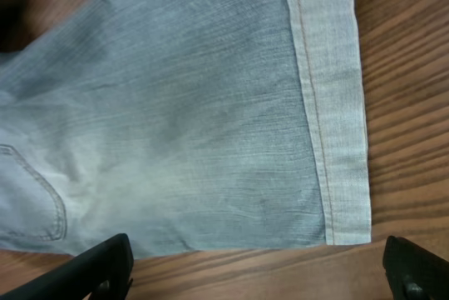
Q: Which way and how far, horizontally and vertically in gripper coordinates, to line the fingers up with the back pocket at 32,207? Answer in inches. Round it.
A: The gripper should go 11 in left and 5 in down.
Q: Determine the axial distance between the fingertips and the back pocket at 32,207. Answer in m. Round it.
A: The back pocket at 32,207 is 0.19 m ahead.
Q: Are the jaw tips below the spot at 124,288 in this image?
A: No.
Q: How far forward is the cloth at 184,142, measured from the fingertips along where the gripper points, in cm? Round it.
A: Roughly 13 cm.
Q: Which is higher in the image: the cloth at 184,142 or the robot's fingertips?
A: In the image, the cloth at 184,142 appears higher than the robot's fingertips.
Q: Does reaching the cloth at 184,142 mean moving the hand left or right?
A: My answer: left.
